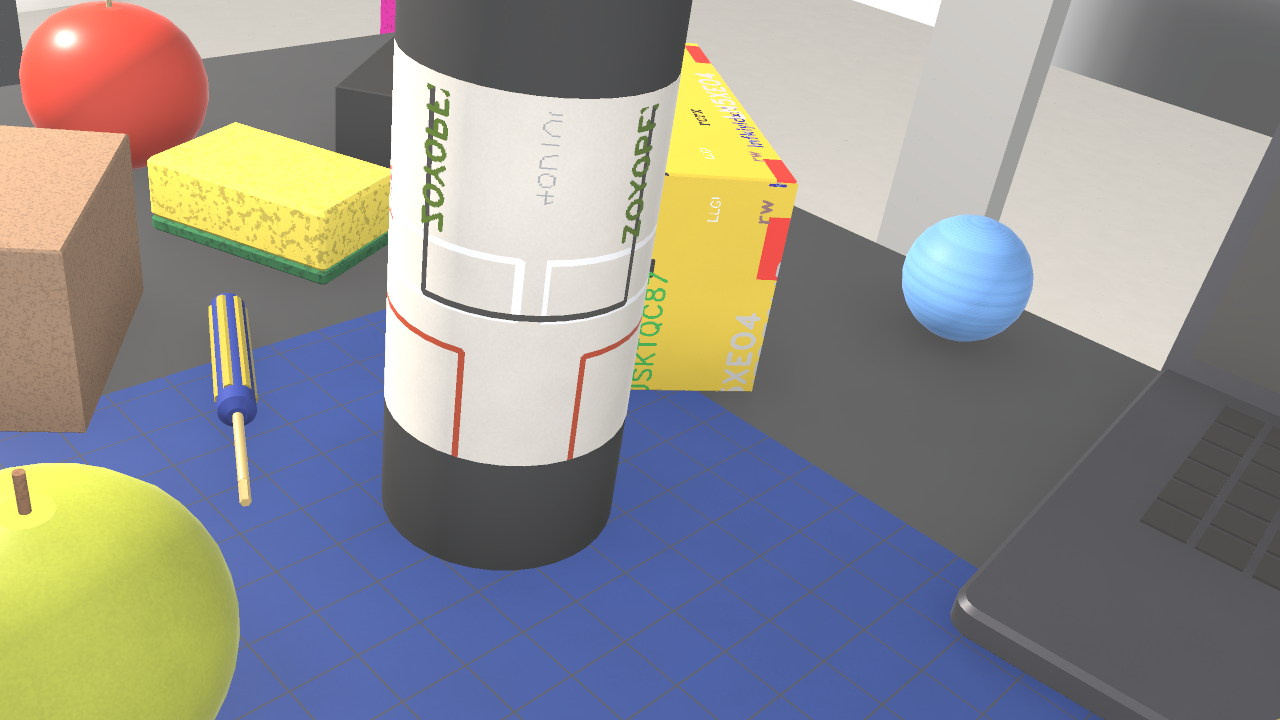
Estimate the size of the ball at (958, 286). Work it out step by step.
Physical span ≈ 5.5 cm
Endpoints: (922, 324), (1013, 232)
Span in pixels = sqrt((1013 - 922)^2 + (324 - 232)^2) = 129 px
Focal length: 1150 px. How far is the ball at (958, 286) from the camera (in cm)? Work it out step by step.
Distance from the camera = focal length * physical span / span in pixels = 1150 * 5.5 / 129 = 49.0 cm
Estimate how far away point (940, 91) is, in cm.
178.7
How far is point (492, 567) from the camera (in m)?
0.35
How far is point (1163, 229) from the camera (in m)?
3.28
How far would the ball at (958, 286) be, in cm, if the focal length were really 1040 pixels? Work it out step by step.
Distance from the camera = focal length * physical span / span in pixels = 1040 * 5.5 / 129 = 44.3 cm
